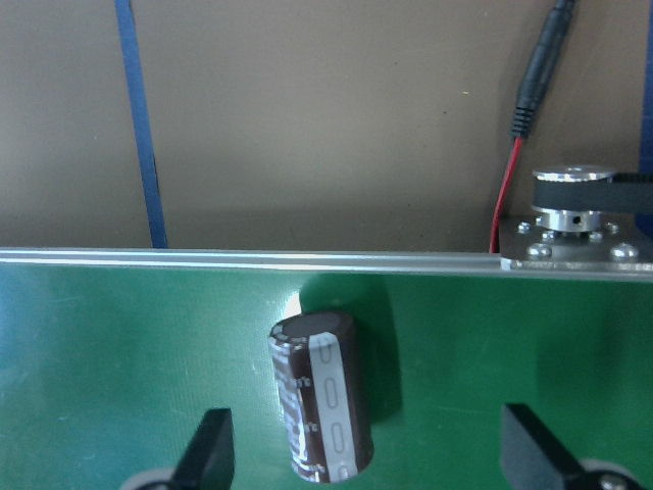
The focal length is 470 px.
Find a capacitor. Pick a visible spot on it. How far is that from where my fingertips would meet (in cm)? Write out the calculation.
Where the fingertips would meet: pixel (364, 419), depth ≈ 16.0 cm
Capacitor: pixel (313, 351), depth ≈ 15.5 cm
Forward = object depth - fingertip depth = 15.5 - 16.0 = -0.5 cm
Right of the fingertips ≈ -1.7 cm
Down from the fingertips ≈ -2.4 cm
Distance = √(forward² + right² + down²) = √((-0.5)² + (-1.7)² + (-2.4)²) = 3.0 cm
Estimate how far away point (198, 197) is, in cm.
25.7
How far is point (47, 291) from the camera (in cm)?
21.3
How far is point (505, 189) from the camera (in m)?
0.20
